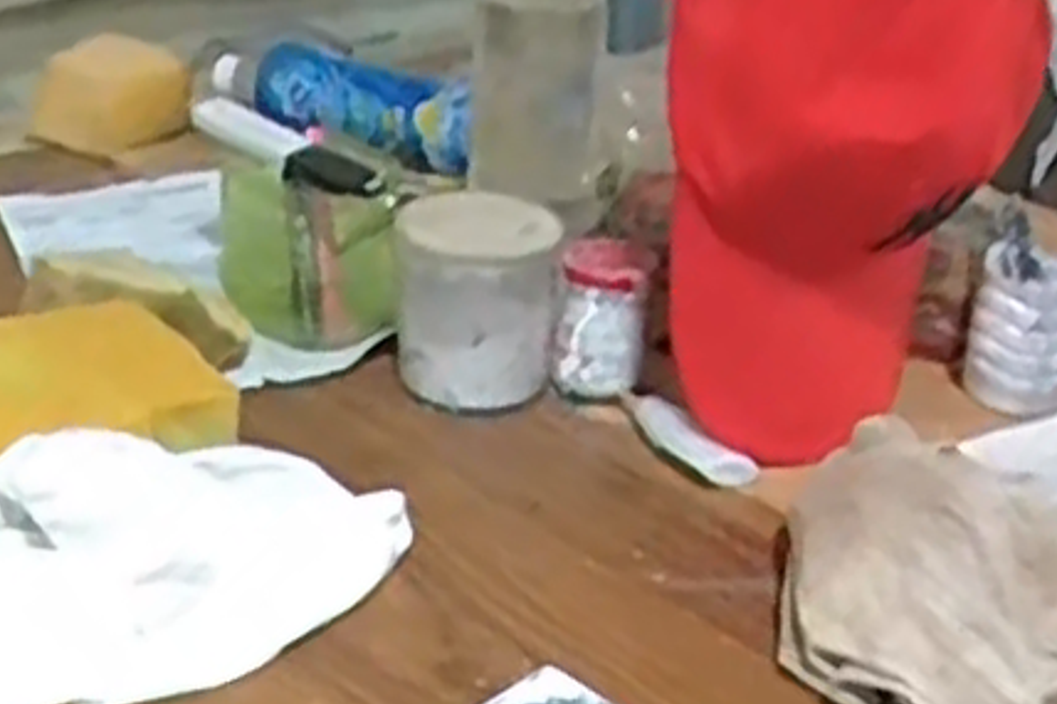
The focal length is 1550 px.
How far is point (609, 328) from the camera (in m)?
0.79
